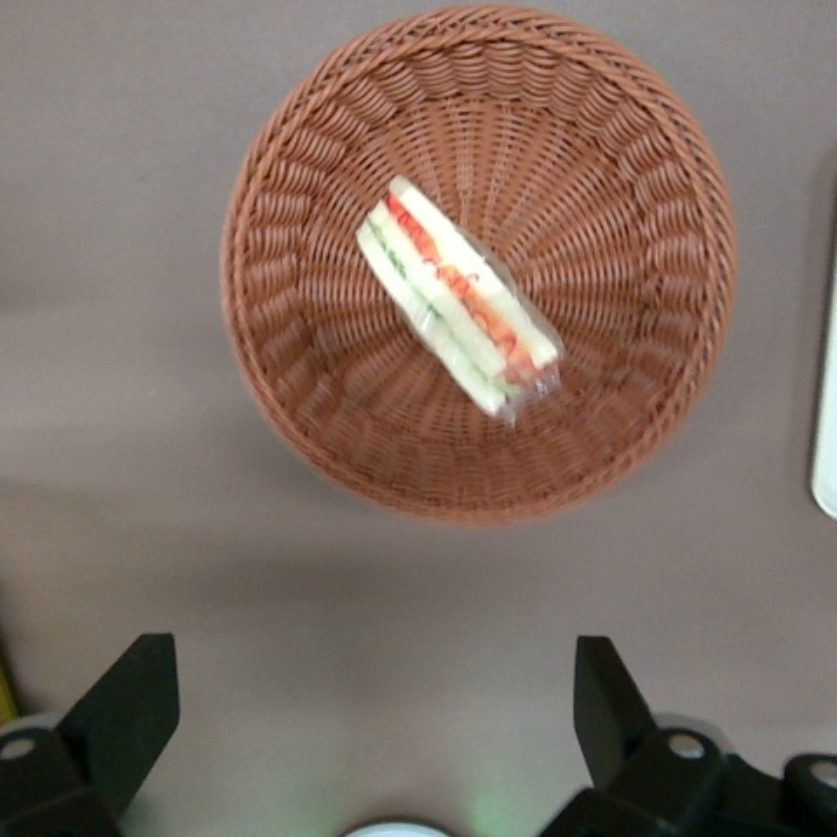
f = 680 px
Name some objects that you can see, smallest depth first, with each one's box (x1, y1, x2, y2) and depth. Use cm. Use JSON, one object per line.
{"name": "wrapped sandwich", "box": [357, 176, 563, 422], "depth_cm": 34.4}
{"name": "brown wicker basket", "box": [221, 7, 734, 523], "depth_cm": 39.3}

